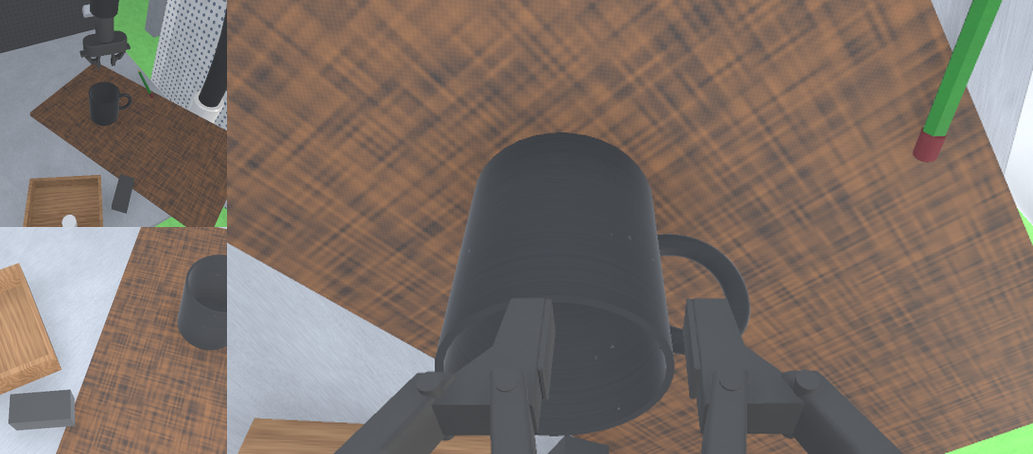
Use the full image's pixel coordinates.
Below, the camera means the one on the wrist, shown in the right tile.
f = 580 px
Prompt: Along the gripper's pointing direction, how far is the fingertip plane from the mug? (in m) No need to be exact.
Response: 0.05 m

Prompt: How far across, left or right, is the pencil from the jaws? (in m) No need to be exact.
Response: 0.13 m right

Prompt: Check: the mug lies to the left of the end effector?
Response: Yep

